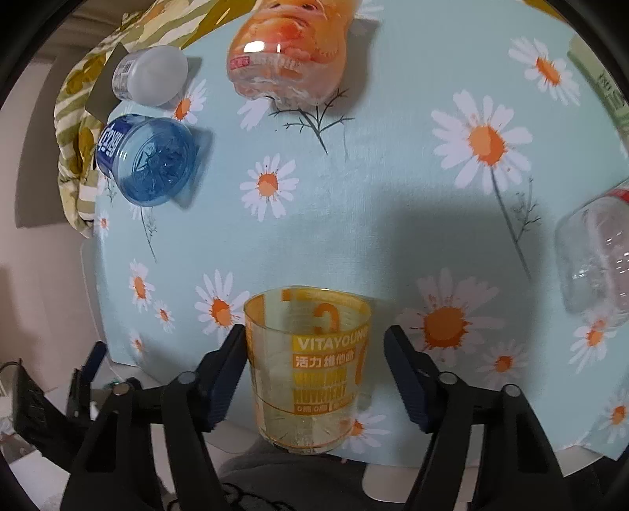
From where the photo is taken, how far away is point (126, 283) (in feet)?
0.764

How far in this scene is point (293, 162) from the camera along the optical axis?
0.131m

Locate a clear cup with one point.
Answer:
[598, 256]

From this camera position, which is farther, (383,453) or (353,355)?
(383,453)

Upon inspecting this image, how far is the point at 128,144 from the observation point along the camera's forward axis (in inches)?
4.07

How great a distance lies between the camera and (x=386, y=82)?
0.335 ft

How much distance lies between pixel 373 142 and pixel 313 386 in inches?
4.78

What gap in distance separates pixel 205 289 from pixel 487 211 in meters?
0.197

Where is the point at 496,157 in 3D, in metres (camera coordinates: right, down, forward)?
(0.095, -0.058, 0.091)

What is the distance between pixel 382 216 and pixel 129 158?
6.23 inches

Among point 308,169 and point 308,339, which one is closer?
point 308,339

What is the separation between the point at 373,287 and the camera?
5.08 inches

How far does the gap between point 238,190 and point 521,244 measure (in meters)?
0.175

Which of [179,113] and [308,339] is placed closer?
[308,339]

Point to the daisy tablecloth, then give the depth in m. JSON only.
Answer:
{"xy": [374, 216], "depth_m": 0.122}

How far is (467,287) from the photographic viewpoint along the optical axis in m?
0.110

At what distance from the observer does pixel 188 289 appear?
0.184m

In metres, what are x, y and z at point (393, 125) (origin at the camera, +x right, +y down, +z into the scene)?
(0.042, -0.076, 0.108)

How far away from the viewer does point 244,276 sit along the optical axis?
159 mm
